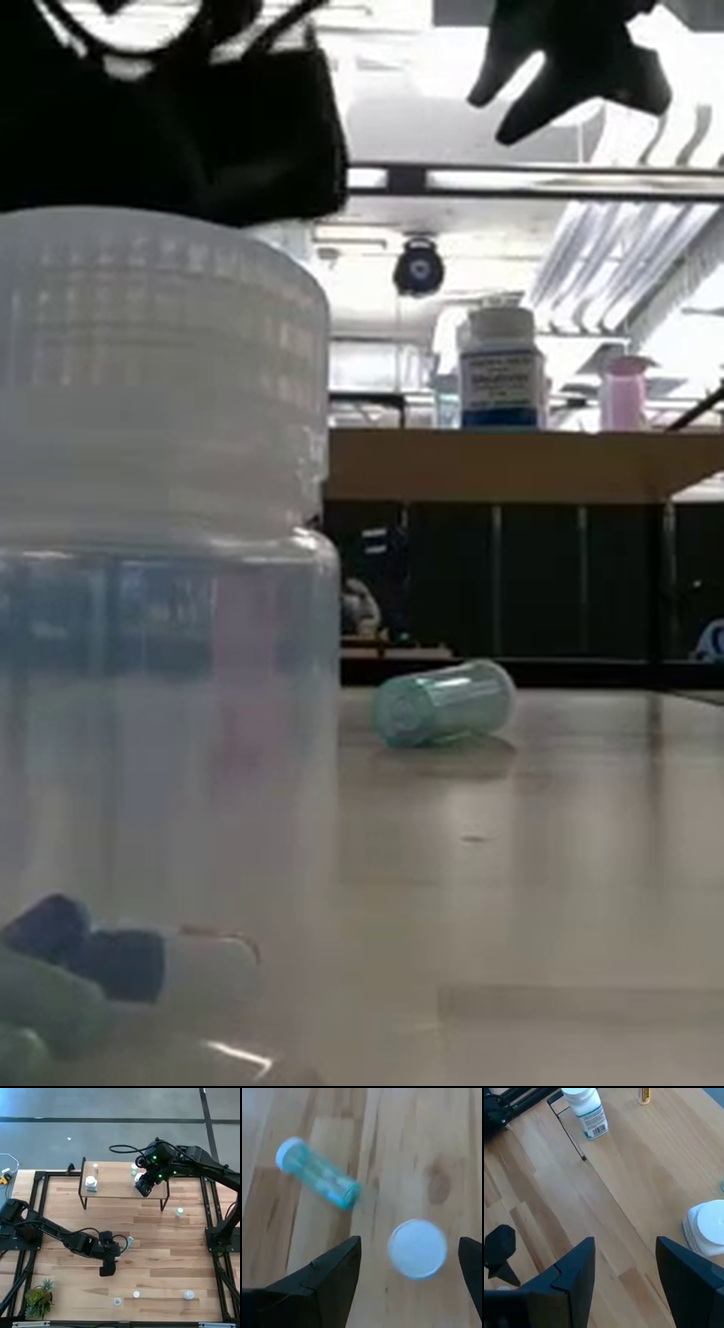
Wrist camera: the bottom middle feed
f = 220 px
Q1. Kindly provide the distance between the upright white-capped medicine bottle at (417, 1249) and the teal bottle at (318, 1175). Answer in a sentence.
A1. The 3D distance between the upright white-capped medicine bottle at (417, 1249) and the teal bottle at (318, 1175) comes to 10.1 cm.

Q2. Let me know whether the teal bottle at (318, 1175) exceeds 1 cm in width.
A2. yes

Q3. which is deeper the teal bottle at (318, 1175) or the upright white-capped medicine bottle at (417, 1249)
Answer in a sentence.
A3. Ranking the teal bottle at (318, 1175) and the upright white-capped medicine bottle at (417, 1249) by depth, the farther comes out as the teal bottle.

